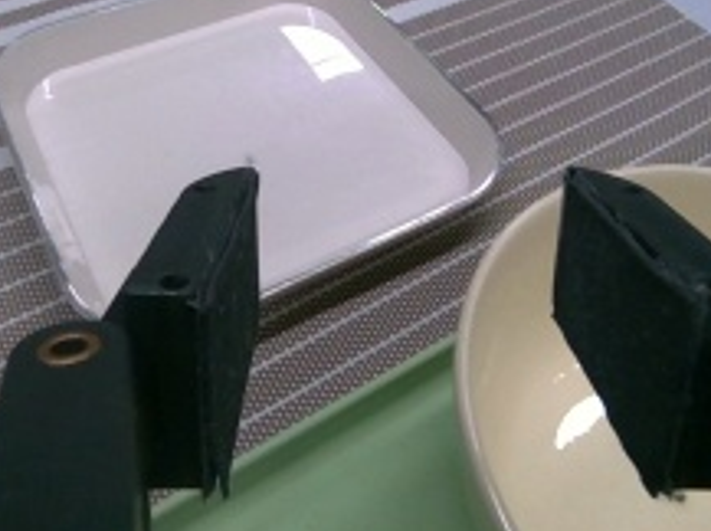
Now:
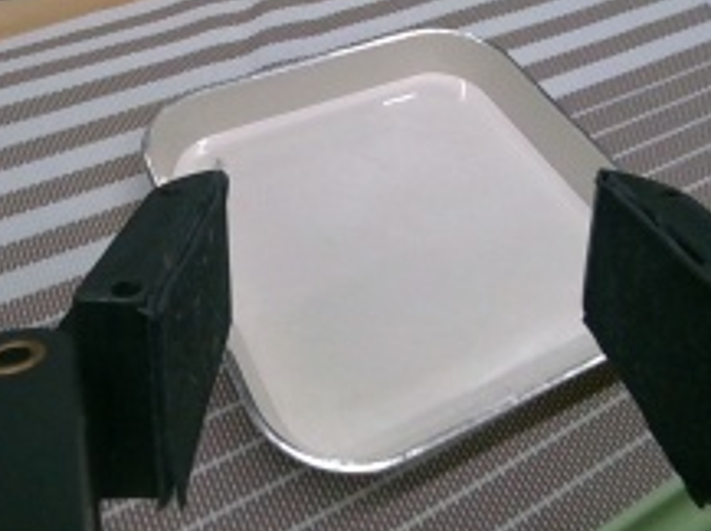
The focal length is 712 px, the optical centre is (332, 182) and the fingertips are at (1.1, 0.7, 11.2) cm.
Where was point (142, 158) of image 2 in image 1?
out of view
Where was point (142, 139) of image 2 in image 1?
out of view
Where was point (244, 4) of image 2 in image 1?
out of view
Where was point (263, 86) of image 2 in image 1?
[109, 21]
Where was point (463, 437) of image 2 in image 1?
[296, 299]
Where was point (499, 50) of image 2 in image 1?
out of view
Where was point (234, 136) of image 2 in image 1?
[85, 68]
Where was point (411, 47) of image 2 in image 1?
out of view
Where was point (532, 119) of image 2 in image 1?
[377, 41]
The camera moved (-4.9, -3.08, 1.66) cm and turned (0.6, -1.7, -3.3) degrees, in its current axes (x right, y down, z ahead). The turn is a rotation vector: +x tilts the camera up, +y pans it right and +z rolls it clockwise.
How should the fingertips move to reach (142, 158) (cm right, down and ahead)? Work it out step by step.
In image 1: out of view, so can't triangulate
Depth ≈ 24.1 cm
Right of the camera = (x − centre x) × depth ÷ focal length = (142 − 332) × 24.1 ÷ 712 = -6.4 cm
Down from the camera = (y − centre y) × depth ÷ focal length = (158 − 182) × 24.1 ÷ 712 = -0.8 cm
From the fingertips = (right, down, depth) − fingertips = (-6.4, -0.8, 24.1) − (1.1, 0.7, 11.2) = (-7.5, -1.5, 12.9) cm
Between the fingers? no
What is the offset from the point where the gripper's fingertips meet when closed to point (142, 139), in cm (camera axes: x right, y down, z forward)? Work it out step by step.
In image 1: out of view, so can't triangulate
Depth ≈ 24.5 cm
Right of the camera = (x − centre x) × depth ÷ focal length = (142 − 332) × 24.5 ÷ 712 = -6.5 cm
Down from the camera = (y − centre y) × depth ÷ focal length = (139 − 182) × 24.5 ÷ 712 = -1.5 cm
From the fingertips = (right, down, depth) − fingertips = (-6.5, -1.5, 24.5) − (1.1, 0.7, 11.2) = (-7.6, -2.2, 13.3) cm
Between the fingers? no
